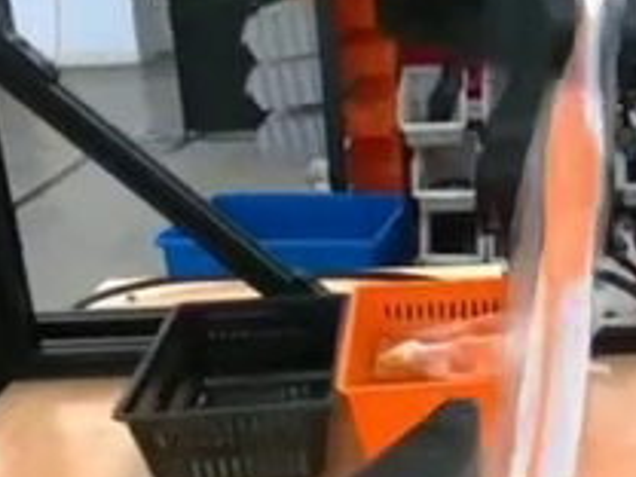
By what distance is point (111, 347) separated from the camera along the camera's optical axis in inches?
27.74

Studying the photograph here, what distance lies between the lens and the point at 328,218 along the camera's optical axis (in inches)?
96.17

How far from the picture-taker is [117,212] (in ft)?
12.493

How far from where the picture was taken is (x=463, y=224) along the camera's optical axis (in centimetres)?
225.1

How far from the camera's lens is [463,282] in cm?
63.4

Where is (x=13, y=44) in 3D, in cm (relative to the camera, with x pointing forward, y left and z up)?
(62.6, 17.3, 11.4)

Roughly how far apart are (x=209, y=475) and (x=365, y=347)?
12.7 cm

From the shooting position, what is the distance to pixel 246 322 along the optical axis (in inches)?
25.42

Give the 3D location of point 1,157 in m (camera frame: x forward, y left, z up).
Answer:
(0.667, 0.193, 0.050)

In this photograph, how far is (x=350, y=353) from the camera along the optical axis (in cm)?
56.0

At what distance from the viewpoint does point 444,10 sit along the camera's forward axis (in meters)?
0.210

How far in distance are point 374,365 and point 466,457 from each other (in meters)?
0.527
